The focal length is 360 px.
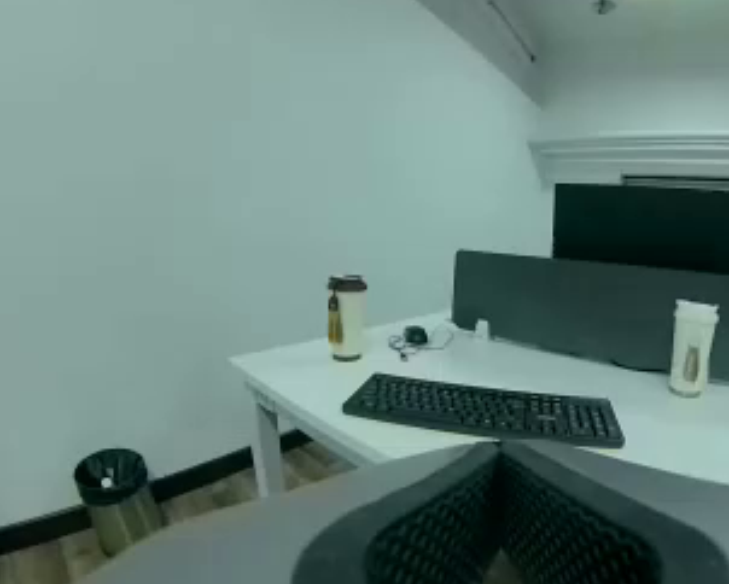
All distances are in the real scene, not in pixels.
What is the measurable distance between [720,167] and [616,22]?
1.767 meters

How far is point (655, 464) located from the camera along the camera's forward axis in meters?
0.368

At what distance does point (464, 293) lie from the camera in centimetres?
103.4

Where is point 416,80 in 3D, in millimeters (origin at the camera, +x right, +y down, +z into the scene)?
(255, -1293, 2043)

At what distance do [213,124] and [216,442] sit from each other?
4.017ft

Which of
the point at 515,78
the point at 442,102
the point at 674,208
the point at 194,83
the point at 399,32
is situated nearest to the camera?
the point at 674,208

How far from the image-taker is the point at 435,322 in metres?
1.208

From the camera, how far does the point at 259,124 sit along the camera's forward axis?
4.831ft

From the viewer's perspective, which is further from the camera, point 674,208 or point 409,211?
point 409,211

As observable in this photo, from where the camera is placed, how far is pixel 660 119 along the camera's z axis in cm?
238.1

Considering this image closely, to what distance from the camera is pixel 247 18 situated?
133.8 centimetres

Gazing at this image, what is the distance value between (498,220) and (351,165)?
4.998 feet

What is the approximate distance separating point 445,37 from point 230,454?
2.747 m

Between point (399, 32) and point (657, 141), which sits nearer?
point (399, 32)

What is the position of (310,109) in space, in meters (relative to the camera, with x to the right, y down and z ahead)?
(-0.280, -0.816, 1.614)

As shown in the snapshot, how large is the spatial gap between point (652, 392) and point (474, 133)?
2.417 metres

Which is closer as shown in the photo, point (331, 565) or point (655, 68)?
point (331, 565)

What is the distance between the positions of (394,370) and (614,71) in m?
3.771

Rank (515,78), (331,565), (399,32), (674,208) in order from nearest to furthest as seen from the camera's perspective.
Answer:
1. (331,565)
2. (674,208)
3. (399,32)
4. (515,78)

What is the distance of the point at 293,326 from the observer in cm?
169.0

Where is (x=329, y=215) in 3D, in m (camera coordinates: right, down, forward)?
(-0.171, -0.354, 1.755)

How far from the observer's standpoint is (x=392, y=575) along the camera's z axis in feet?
0.229

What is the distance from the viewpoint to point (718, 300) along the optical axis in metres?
0.532
